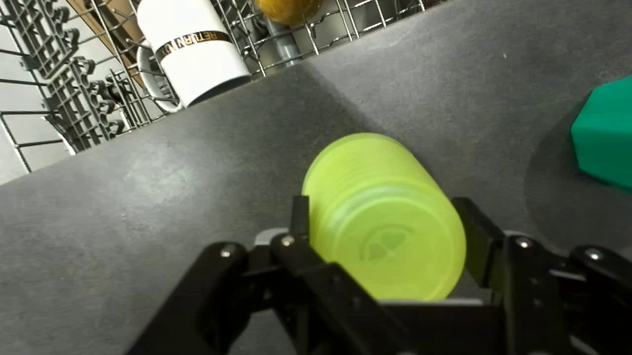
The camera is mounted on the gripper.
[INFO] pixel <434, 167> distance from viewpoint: 21.4 cm
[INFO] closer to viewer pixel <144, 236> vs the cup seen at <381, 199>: the cup seen at <381, 199>
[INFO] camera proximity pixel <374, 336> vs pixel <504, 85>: pixel <374, 336>
